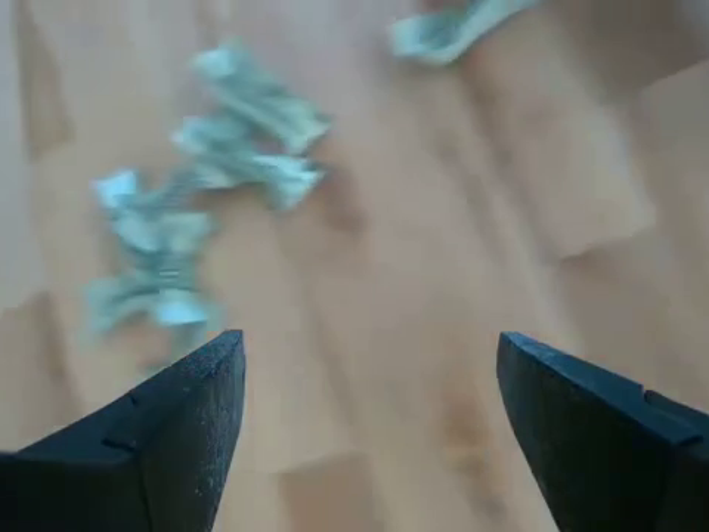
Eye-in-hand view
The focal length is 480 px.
Query: Tell me the width of the pale green packet seen at (251, 93) in the real world. Answer in metres. Use a full sentence.
Result: The breadth of the pale green packet seen at (251, 93) is about 0.022 m.
Query: In this picture, how far from the camera is the pale green packet seen at (251, 93) (metres)? Use a full sentence.
Result: Looking through the camera, the pale green packet seen at (251, 93) is about 0.212 m away.
Query: how long the pale green packet seen at (251, 93) is (metres)? Use a full sentence.
Result: The longest side of the pale green packet seen at (251, 93) is approximately 0.064 m.
